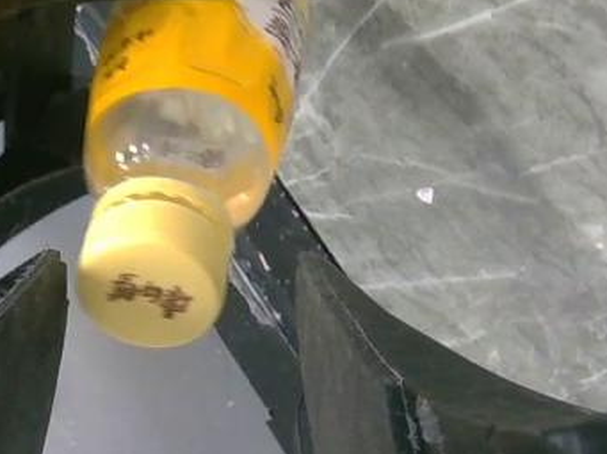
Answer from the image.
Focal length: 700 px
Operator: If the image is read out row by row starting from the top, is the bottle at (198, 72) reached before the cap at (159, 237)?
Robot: Yes.
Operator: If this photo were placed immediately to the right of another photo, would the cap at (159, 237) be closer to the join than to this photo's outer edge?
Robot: Yes.
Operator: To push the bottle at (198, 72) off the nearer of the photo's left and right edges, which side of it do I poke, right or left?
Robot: Right.
